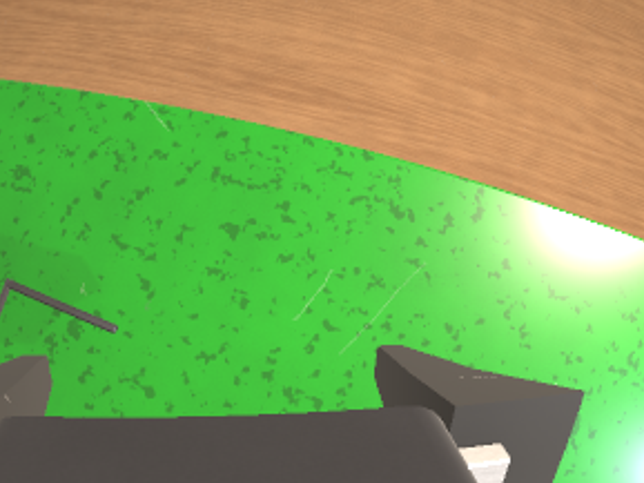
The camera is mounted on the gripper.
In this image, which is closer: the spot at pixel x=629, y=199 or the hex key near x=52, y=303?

That would be the hex key near x=52, y=303.

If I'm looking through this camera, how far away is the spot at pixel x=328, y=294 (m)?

The spot at pixel x=328, y=294 sits about 0.227m away.

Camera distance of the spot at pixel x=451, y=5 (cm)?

It's roughly 129.1cm from the lens.

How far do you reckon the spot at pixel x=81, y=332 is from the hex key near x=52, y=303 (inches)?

That's roughly 0.7in.

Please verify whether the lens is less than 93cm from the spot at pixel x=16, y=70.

nope

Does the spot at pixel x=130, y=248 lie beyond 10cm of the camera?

yep

